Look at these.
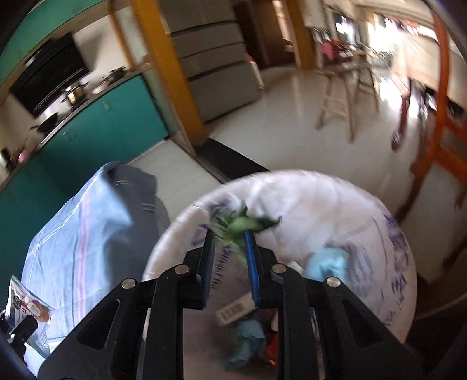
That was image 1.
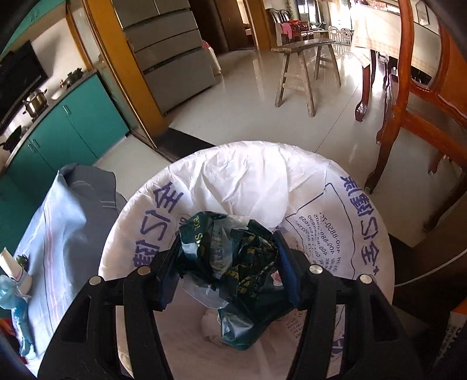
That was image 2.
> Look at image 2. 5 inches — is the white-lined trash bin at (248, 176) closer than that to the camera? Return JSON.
{"value": false}
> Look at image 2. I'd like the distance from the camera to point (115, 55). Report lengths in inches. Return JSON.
{"value_in": 26.9}
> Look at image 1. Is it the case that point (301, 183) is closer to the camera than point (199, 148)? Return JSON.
{"value": true}
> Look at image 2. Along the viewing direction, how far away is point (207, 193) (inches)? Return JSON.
{"value_in": 9.7}
